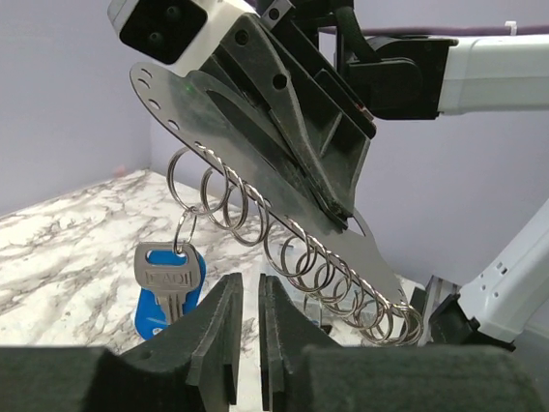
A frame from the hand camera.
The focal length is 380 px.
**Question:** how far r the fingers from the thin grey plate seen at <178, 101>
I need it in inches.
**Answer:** 2.9 in

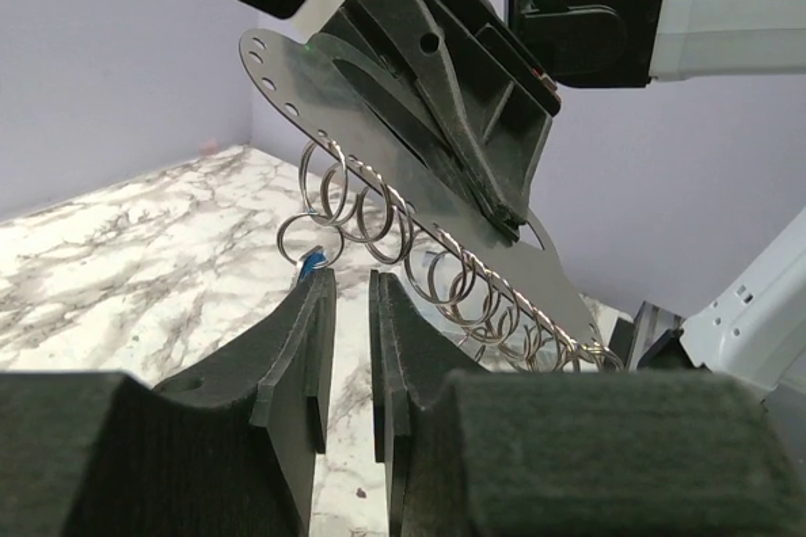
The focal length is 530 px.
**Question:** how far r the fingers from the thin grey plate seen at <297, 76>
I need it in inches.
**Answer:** 2.3 in

